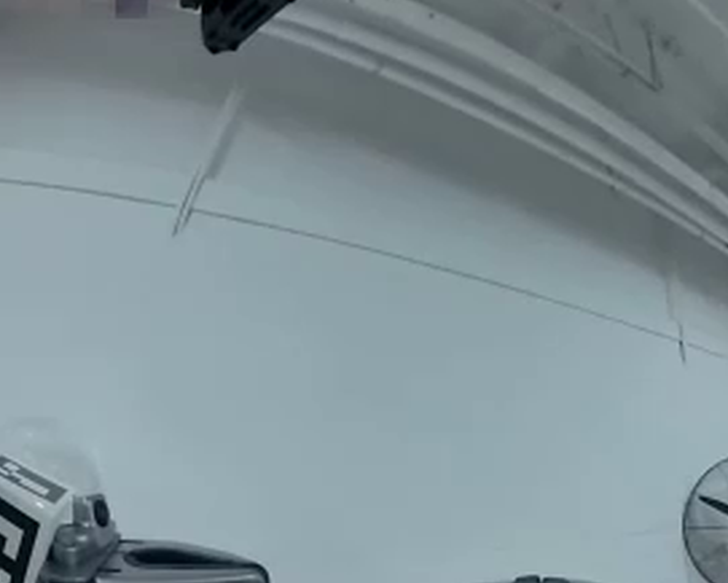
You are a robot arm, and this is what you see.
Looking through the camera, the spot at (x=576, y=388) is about 1.60 m away.
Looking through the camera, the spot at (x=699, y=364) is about 1.86 m away.
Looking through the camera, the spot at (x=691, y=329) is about 1.97 m away.
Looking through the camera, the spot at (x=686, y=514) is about 1.37 m away.
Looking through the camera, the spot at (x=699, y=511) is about 1.36 m away.
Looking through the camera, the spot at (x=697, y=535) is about 1.30 m away.
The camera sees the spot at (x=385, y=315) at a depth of 1.58 m.
